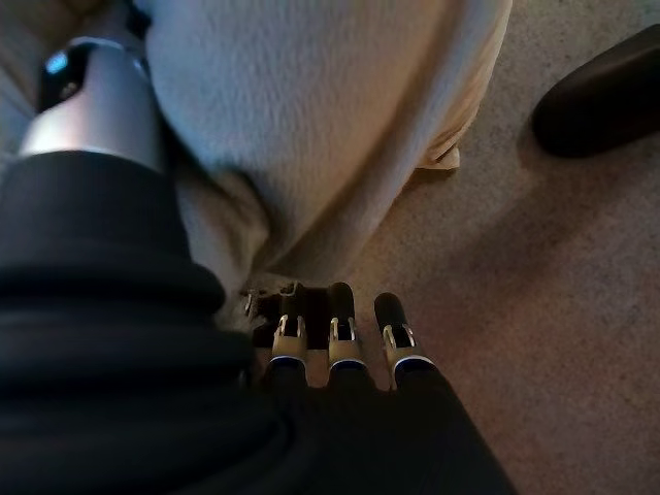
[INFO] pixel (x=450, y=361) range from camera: 32.4 centimeters
